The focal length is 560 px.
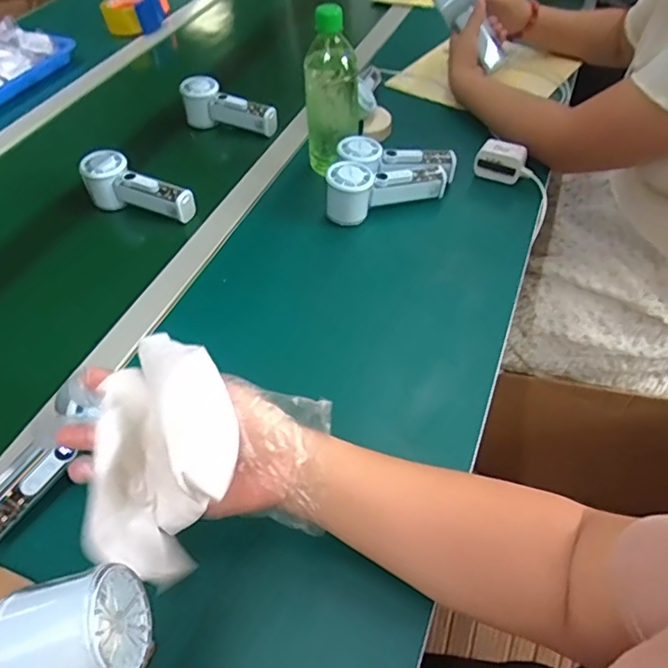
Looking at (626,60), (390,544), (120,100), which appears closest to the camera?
(390,544)

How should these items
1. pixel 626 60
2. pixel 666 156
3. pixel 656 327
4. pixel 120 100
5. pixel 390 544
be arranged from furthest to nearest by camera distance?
1. pixel 120 100
2. pixel 626 60
3. pixel 656 327
4. pixel 666 156
5. pixel 390 544

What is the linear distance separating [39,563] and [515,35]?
1.023 m

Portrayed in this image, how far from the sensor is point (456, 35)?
864 millimetres

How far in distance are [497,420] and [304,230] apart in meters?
0.530

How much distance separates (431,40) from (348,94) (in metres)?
0.669

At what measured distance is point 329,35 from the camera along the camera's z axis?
0.634 metres

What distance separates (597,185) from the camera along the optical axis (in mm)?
912

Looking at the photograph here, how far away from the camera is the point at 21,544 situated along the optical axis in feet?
1.462

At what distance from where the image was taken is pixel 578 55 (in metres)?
0.975

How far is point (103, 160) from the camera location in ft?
2.337

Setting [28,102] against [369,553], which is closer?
[369,553]

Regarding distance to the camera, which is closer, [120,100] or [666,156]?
[666,156]

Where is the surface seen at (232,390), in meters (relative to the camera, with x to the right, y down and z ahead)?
(-0.068, 0.037, 0.372)

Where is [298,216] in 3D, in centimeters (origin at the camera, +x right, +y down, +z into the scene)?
(-4.5, -15.1, 71.0)

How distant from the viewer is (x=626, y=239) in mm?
834

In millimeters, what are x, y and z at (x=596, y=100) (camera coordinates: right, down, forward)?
(319, -285, 669)

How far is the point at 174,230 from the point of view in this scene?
73.3 centimetres

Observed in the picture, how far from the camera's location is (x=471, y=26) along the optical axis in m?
0.825

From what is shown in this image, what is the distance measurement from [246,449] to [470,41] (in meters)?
0.725

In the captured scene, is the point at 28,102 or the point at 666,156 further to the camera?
the point at 28,102

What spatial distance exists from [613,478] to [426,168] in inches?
27.42

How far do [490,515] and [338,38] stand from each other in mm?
536
